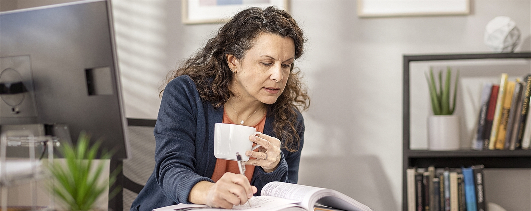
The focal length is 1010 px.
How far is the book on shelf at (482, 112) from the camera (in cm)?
332.0
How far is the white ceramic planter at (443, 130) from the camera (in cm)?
332.4
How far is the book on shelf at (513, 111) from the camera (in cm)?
328.1
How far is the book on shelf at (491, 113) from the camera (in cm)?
330.9
